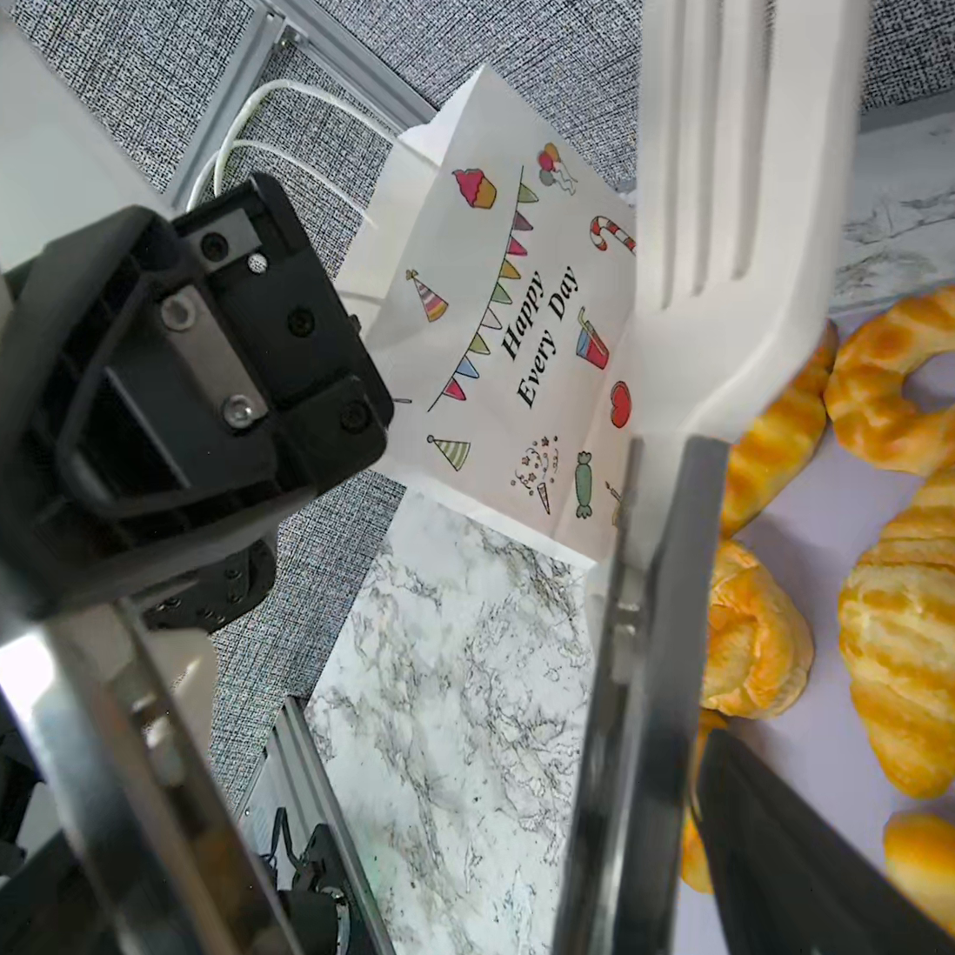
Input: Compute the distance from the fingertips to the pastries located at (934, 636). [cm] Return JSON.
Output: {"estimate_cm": 26.5}
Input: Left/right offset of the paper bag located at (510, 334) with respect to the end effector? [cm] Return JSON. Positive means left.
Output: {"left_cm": -3.8}
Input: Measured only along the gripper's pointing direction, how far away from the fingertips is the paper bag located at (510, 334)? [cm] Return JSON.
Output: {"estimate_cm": 26.5}
